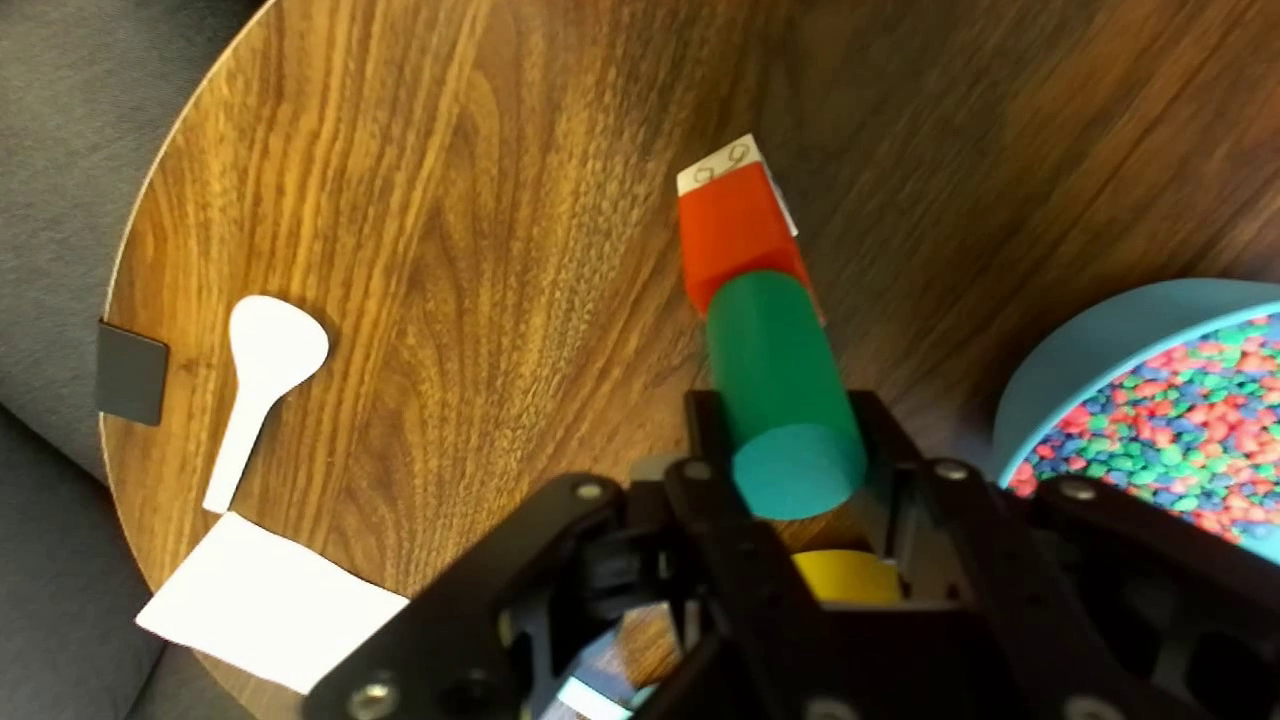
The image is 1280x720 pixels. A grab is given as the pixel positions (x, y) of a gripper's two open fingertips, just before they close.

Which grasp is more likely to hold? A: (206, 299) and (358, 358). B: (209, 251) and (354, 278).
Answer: A

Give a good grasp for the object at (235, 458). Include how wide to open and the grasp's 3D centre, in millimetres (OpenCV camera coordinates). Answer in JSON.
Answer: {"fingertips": [[217, 332], [351, 359]], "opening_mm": 54, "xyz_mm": [-151, -7, 307]}

